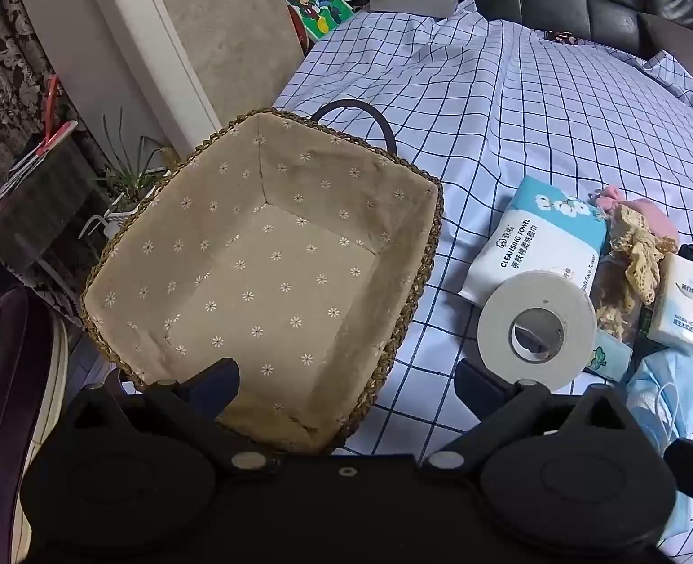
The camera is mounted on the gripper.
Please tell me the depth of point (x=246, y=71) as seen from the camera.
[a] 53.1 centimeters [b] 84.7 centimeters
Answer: [a] 53.1 centimeters
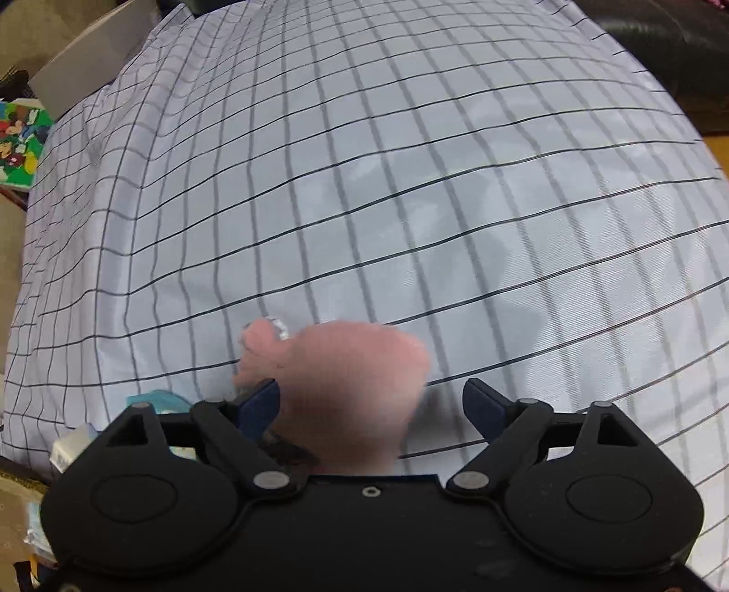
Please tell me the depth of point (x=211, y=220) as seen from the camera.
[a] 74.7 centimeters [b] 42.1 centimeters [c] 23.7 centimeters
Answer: [c] 23.7 centimeters
